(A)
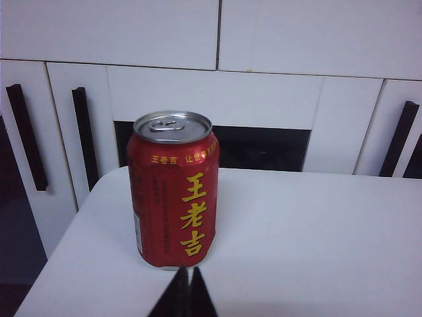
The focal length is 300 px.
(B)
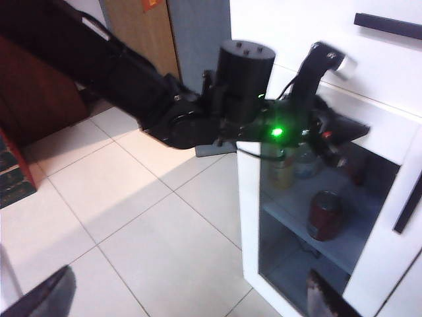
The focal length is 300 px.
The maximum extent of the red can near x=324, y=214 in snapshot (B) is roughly 117 mm.
